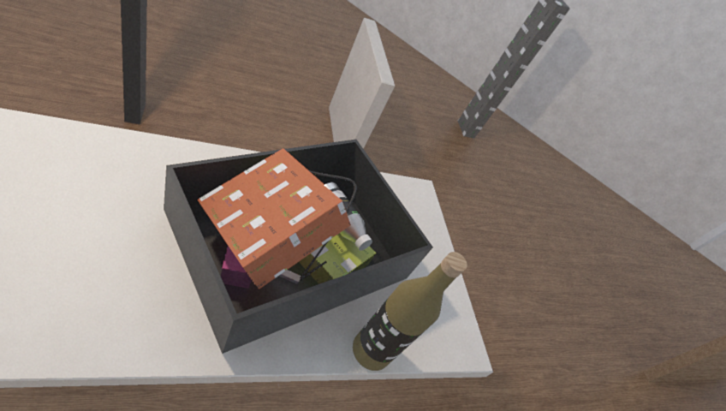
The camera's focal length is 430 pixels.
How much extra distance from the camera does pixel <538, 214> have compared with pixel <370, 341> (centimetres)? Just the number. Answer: 188.2
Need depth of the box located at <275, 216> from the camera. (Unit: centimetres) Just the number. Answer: 68.5
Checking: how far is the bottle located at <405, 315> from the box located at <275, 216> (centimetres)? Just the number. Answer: 25.2
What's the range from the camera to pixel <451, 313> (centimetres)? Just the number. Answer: 90.4
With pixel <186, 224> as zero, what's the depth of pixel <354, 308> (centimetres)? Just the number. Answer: 12.5
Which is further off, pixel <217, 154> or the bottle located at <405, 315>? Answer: pixel <217, 154>
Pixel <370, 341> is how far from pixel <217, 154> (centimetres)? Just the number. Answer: 52.3
